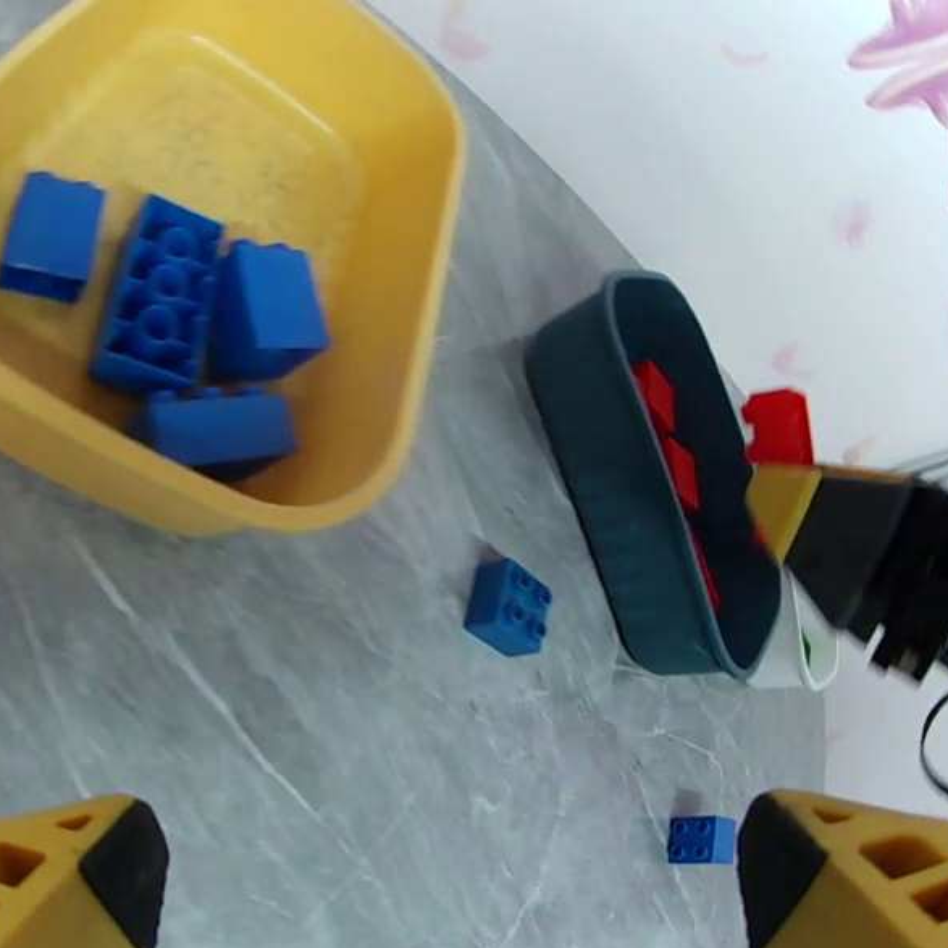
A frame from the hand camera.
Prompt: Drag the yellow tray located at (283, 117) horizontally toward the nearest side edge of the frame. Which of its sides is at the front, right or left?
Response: left

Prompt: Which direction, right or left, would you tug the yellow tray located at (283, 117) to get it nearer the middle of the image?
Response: right

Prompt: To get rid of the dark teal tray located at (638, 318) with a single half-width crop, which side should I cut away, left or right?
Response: right

